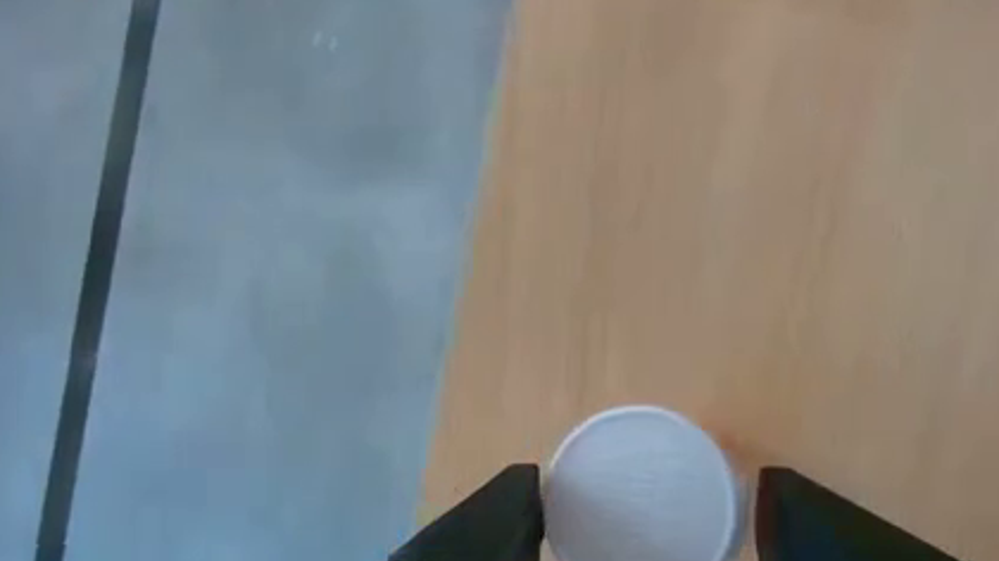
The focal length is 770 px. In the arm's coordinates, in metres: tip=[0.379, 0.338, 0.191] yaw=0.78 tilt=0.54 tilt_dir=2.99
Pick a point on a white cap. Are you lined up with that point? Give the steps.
White cap: pixel (638, 500)
Spot straight below the gripper: (664, 504)
Gap right in the image ≈ 0.000 m
Gap up in the image ≈ 0.001 m
Image right, in the arm's axes = (cos(yaw), sin(yaw)) = (cos(0.78), sin(0.78)) = (0.711, 0.703)
Image up, in the arm's axes = (-sin(yaw), cos(yaw)) = (-0.703, 0.711)
Move = gap right × image right + gap up × image up = 0.000 × (0.711, 0.703) + 0.001 × (-0.703, 0.711) = (-0.001, 0.001) m
New position = tip + move = (0.379, 0.338) + (-0.001, 0.001) = (0.378, 0.339) m
Distance to move = √((-0.001)² + 0.001²) = 0.001 m
Lined up (within 0.02 m)? 0.001 < 0.02, so yes
